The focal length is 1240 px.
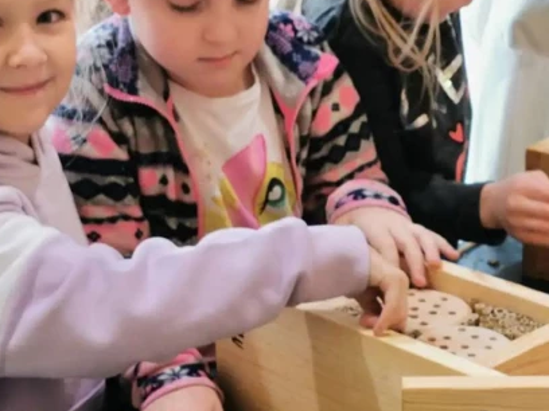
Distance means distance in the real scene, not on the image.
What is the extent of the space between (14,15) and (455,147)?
64 cm

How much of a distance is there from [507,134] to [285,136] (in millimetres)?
566

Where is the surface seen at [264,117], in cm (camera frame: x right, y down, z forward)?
(-1, -9, 128)

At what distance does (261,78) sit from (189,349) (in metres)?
0.36

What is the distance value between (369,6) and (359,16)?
2 centimetres

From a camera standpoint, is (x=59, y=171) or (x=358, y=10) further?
(x=358, y=10)

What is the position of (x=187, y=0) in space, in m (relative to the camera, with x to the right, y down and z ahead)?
(-0.08, -0.19, 1.14)

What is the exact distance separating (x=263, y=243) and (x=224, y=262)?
0.12 ft

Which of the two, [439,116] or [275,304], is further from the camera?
[439,116]

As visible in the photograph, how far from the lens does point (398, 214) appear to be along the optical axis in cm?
124

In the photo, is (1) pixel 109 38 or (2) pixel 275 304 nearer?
(2) pixel 275 304

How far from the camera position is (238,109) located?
1.26 m

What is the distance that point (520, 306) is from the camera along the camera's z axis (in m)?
1.05

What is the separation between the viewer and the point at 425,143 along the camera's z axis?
1427 mm

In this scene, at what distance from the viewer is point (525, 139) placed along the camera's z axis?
1.75 m

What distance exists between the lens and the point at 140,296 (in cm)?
93

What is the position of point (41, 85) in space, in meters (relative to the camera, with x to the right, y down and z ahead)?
(-0.19, -0.10, 1.04)

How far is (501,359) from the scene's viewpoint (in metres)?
0.93

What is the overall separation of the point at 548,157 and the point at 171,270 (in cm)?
58

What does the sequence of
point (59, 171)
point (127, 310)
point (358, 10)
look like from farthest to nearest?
1. point (358, 10)
2. point (59, 171)
3. point (127, 310)

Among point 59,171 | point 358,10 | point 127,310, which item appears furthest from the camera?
point 358,10

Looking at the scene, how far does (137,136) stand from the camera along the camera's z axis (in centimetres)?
122

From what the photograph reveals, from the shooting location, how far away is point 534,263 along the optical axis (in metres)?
1.40
